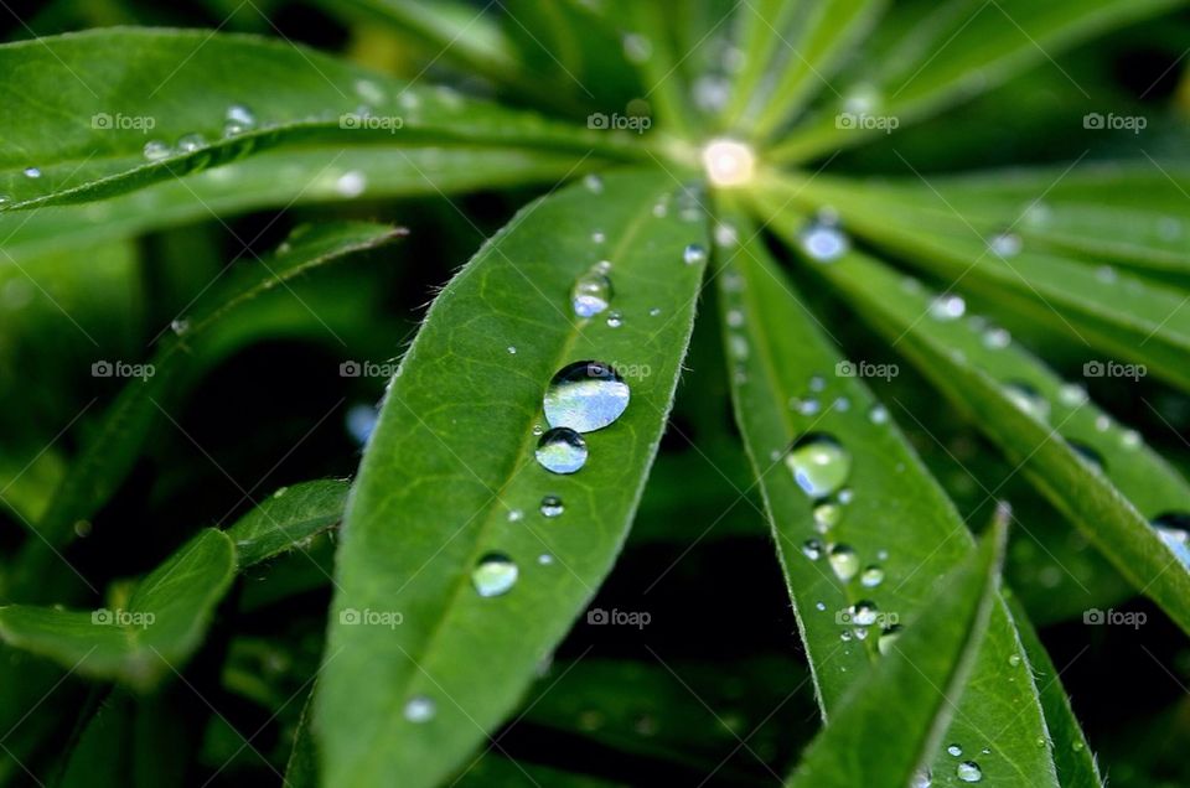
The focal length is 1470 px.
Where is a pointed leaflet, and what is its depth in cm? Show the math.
Position in the image: (166, 378)
Endpoints: (17, 579), (345, 222)
Apparent size = √((345 - 17)² + (579 - 222)²) = 485 px
Real size ≈ 3.6 cm
Depth = focal length × real size / apparent size = 1470 × 3.6 / 485 = 10.9 cm
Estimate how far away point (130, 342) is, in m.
0.138
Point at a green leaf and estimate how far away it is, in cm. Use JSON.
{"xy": [288, 519], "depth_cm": 9.3}
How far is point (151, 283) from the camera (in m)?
0.143
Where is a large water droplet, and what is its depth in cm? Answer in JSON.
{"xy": [585, 397], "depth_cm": 9.4}
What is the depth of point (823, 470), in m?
0.108
